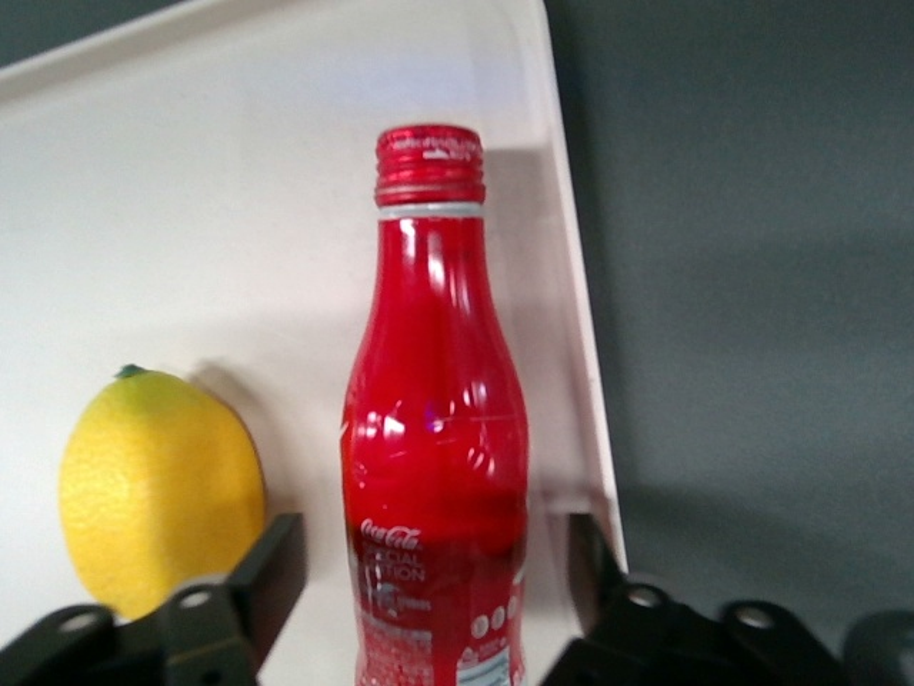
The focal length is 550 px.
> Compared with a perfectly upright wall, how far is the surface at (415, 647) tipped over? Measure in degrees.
87°.
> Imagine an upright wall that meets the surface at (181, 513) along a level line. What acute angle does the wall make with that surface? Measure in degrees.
23°.
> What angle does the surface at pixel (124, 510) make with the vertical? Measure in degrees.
76°.
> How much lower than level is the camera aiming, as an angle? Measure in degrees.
73°.
